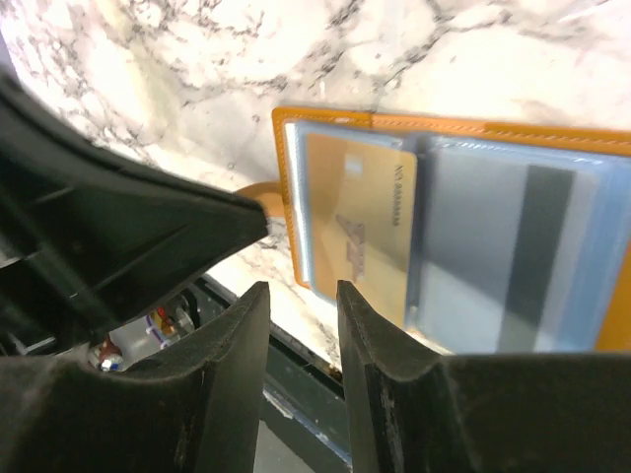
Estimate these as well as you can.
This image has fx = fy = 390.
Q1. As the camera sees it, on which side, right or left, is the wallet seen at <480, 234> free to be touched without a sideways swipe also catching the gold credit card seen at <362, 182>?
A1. Right

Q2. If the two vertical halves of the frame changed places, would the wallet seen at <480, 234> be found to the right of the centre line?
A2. No

